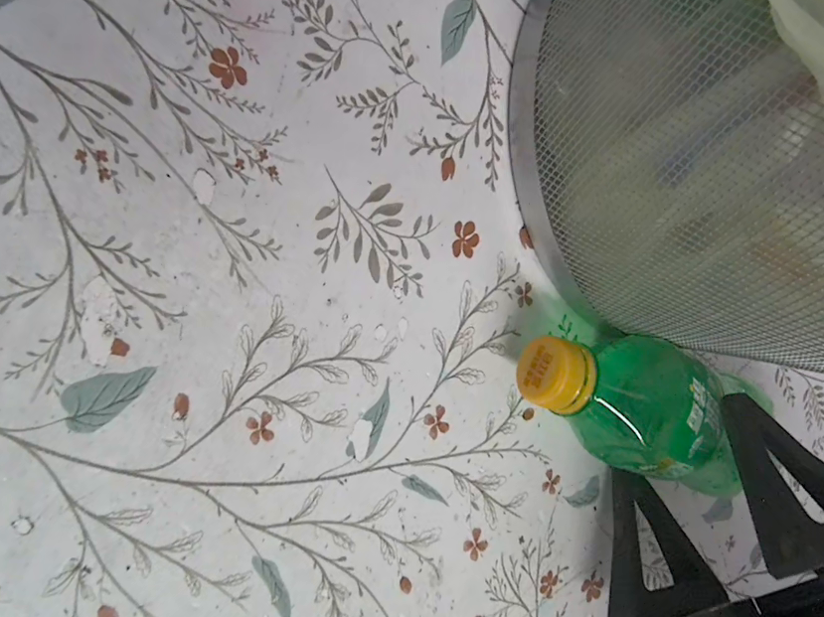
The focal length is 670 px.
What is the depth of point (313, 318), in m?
0.27
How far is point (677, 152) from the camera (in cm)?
24.3
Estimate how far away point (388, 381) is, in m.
0.28
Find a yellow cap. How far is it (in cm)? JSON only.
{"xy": [557, 374], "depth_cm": 28.0}
